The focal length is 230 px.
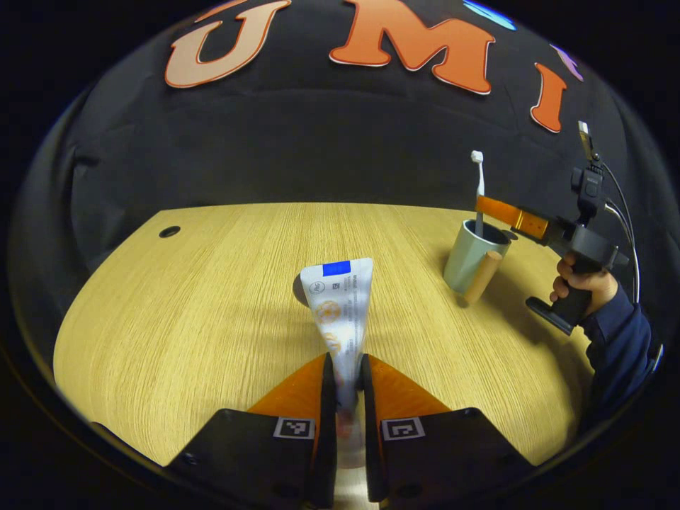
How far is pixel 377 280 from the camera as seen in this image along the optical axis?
1.274 ft

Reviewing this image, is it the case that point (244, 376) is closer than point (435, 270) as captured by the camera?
Yes

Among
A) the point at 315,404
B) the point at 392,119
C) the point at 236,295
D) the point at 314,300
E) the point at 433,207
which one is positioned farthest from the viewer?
the point at 433,207

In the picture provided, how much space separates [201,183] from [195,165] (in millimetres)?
70

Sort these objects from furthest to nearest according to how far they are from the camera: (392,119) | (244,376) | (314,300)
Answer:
(392,119) > (244,376) > (314,300)

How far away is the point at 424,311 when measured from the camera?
1.073ft

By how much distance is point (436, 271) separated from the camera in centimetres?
41.7

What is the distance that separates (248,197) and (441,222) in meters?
0.586

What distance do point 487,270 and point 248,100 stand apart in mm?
665

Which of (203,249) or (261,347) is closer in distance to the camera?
(261,347)

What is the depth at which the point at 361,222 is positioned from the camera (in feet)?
1.888

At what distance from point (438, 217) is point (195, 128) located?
790mm

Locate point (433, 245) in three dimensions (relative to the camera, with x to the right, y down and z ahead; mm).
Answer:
(218, -26, 499)

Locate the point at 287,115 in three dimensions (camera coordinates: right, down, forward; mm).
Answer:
(-135, -400, 462)

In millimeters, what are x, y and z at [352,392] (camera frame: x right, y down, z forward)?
(6, 86, 104)

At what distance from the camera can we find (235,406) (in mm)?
181

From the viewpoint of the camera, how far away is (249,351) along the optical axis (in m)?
0.251

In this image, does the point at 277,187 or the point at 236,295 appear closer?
the point at 236,295

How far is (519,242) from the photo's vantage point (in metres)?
0.561

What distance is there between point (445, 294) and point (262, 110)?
2.079ft

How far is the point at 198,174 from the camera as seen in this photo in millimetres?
551

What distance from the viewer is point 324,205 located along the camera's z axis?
2.169ft

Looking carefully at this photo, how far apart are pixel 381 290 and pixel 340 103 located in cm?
50.5
